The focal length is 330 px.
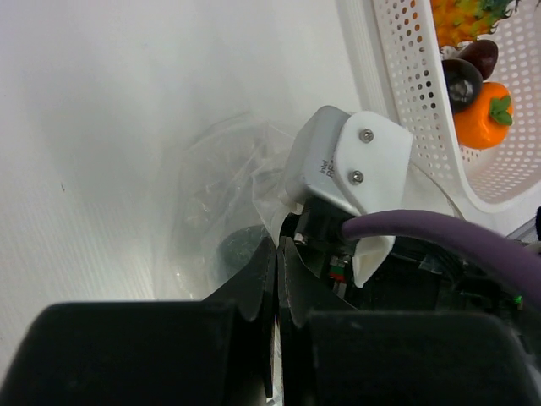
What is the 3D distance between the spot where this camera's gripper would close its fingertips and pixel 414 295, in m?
0.080

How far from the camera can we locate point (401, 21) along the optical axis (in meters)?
0.352

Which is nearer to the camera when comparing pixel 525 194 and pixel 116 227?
pixel 116 227

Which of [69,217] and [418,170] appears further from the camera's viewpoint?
[418,170]

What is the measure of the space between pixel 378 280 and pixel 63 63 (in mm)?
279

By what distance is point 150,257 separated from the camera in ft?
0.957

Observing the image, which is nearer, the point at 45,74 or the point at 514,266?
the point at 514,266

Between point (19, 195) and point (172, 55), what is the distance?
0.168m

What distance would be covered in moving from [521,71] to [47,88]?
0.567 m

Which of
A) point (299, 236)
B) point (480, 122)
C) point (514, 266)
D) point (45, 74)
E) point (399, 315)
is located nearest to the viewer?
point (399, 315)

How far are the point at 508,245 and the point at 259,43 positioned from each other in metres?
0.321

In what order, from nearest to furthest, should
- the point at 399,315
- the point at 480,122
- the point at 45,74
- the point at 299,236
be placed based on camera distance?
the point at 399,315 < the point at 299,236 < the point at 45,74 < the point at 480,122

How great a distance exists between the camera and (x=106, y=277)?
0.905 feet

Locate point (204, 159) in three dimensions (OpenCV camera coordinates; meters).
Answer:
(-0.066, -0.041, 0.310)

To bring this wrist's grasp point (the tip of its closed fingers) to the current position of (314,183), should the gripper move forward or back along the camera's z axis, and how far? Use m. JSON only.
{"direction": "back", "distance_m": 0.027}

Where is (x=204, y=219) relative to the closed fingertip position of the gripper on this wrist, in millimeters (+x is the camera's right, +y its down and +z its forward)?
(-67, -4, 162)

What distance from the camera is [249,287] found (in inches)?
3.50

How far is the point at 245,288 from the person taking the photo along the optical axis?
8.8 cm

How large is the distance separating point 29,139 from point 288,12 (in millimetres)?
270

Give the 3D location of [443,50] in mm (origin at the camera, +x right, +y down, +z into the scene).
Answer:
(232, -210, 449)

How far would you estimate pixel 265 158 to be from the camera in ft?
1.110

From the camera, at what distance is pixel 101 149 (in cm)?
27.0

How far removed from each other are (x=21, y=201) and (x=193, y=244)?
136mm

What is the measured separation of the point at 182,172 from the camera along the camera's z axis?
30.1 centimetres

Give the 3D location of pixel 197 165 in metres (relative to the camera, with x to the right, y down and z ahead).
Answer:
(-0.072, -0.035, 0.307)

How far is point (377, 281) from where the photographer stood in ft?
0.585

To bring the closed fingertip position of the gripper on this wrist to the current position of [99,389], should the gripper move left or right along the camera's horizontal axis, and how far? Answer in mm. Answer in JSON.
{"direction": "left", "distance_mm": 17}
